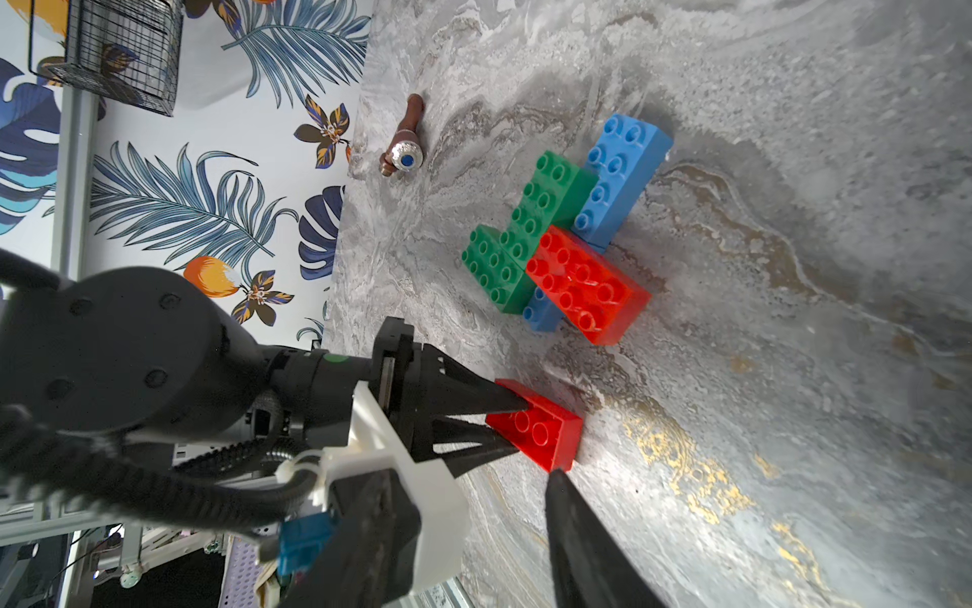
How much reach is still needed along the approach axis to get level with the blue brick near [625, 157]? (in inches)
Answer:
5.4 in.
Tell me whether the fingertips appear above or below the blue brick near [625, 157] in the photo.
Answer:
Below.
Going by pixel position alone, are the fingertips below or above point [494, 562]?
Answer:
Above.
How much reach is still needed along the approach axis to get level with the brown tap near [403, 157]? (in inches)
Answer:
14.7 in.
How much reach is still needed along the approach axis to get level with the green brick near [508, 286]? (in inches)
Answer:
5.7 in.
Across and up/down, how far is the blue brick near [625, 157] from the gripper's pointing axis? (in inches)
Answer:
3.3 in to the right; 2.7 in up.
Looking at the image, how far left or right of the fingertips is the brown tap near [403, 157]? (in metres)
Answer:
0.086 m to the left.
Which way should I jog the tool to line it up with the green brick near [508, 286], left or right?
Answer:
Right.
